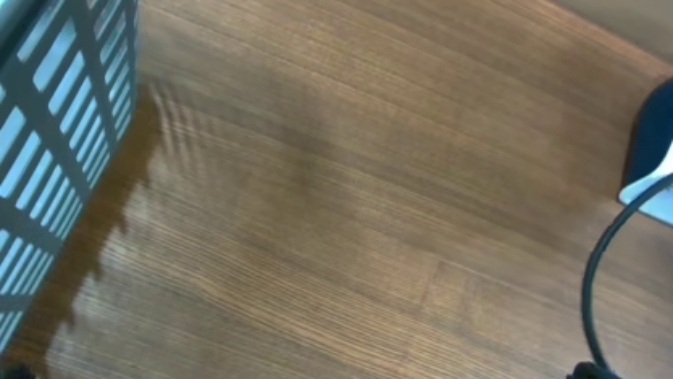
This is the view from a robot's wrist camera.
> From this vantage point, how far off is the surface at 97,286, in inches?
13.8
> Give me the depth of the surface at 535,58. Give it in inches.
19.4
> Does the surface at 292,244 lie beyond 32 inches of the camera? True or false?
False
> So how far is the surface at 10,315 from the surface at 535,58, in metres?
0.459
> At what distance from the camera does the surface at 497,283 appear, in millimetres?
426
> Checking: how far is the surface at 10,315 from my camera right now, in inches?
10.3
